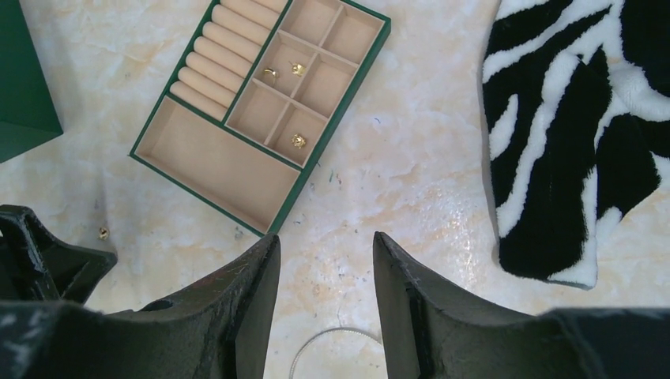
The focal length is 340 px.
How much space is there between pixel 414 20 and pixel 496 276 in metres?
0.235

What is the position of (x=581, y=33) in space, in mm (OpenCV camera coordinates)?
(193, -124, 265)

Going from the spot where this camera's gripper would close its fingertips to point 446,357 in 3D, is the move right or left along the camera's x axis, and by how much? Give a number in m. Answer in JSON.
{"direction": "right", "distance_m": 0.022}

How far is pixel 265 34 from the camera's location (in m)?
0.302

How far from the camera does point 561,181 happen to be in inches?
9.73

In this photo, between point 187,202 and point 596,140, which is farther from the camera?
point 187,202

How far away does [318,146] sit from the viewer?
29.0cm

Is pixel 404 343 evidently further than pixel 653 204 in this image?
No

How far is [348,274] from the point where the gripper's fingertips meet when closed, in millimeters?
164

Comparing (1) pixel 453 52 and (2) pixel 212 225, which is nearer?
(1) pixel 453 52

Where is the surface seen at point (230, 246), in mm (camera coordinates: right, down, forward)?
(-98, 52, 320)

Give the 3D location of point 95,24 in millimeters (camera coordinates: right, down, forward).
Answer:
(-249, -174, 350)

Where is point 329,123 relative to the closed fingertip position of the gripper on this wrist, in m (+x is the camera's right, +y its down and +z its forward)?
(-0.001, -0.078, 0.140)

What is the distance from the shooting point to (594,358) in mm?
31

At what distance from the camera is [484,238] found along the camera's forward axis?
0.288 meters

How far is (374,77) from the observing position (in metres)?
0.307

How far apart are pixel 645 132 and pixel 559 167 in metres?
0.069

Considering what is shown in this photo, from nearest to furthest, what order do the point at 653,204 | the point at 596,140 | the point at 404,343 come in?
the point at 404,343, the point at 596,140, the point at 653,204

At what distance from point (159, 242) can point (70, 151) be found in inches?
5.45

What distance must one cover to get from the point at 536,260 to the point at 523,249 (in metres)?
0.013

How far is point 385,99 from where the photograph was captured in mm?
305

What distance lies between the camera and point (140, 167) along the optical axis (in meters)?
0.336

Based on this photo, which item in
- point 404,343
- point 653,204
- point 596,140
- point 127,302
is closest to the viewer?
point 404,343

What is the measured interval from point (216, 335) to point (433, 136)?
10.50 inches

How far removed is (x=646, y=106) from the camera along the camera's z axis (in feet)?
0.811

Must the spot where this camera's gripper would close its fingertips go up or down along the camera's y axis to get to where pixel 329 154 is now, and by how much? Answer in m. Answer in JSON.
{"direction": "up", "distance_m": 0.054}
